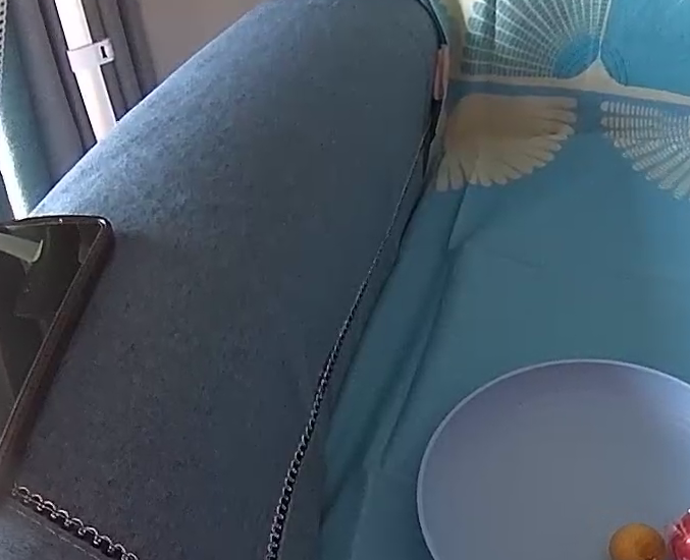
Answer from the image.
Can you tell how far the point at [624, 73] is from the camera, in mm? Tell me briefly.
Relative to the camera, the point at [624, 73] sits at a depth of 678mm.
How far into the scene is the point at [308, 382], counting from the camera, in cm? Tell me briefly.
The z-distance from the camera to the point at [308, 382] is 40.7cm.
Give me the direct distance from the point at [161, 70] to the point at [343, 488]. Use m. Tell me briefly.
The Euclidean distance from the point at [161, 70] to the point at [343, 488] measures 0.835m.
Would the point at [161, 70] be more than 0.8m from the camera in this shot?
Yep
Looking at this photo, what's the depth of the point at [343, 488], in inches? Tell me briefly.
In camera coordinates, the point at [343, 488] has a depth of 16.0in.
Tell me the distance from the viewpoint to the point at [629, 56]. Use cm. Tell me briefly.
The z-distance from the camera to the point at [629, 56] is 66.9cm.
